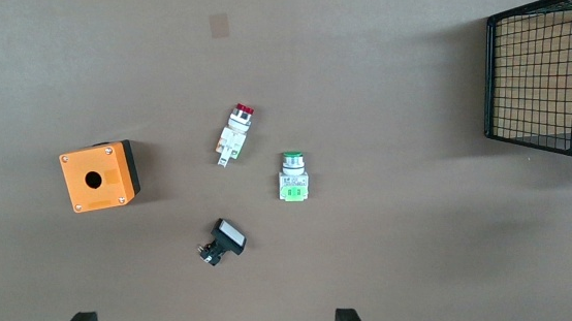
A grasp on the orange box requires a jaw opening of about 8.9 cm.
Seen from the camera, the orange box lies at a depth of 49.9 cm.
